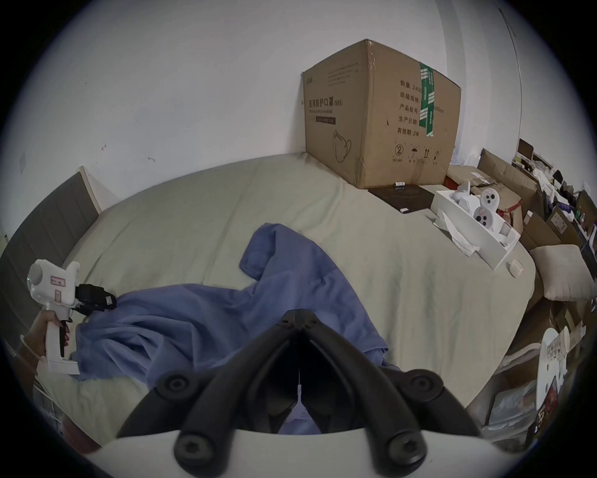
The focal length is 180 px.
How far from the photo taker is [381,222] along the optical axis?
1.293ft

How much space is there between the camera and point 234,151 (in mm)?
887

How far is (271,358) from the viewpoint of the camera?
0.207ft

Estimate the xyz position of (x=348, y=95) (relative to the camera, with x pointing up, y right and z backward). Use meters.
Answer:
(0.470, 0.165, -0.439)

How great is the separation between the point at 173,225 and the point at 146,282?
0.211 meters

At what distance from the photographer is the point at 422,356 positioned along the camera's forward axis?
0.543 ft

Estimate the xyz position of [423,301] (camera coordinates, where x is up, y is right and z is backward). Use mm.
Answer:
(-101, 205, -230)

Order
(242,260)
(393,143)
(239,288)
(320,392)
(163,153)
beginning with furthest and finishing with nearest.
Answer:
(163,153)
(393,143)
(242,260)
(239,288)
(320,392)

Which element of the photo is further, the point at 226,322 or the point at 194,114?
the point at 194,114

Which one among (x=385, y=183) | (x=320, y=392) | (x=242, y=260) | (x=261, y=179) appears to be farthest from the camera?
(x=261, y=179)

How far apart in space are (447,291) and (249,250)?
37.8 cm

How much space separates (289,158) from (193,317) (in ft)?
2.776

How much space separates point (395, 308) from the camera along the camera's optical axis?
230mm

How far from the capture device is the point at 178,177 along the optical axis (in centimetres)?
84.7

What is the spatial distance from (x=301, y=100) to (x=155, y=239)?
985mm

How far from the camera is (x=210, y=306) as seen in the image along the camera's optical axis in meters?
0.217

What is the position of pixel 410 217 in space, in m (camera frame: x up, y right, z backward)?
(0.059, 0.302, -0.410)

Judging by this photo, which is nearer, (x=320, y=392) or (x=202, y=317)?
(x=320, y=392)

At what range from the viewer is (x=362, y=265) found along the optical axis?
297 mm

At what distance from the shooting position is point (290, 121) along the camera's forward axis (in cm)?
87.1

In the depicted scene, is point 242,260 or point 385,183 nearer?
point 242,260

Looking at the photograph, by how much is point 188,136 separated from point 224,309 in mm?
980

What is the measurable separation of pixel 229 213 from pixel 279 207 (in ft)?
0.450
